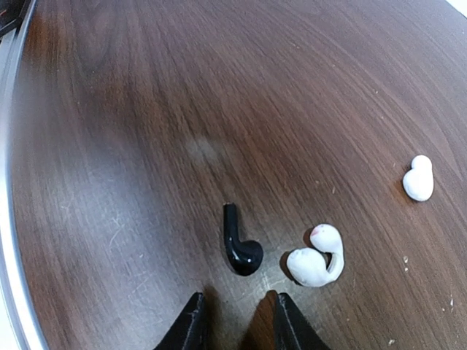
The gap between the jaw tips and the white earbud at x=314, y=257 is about 36 mm.
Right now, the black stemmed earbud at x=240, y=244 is 27 mm from the gripper tips.
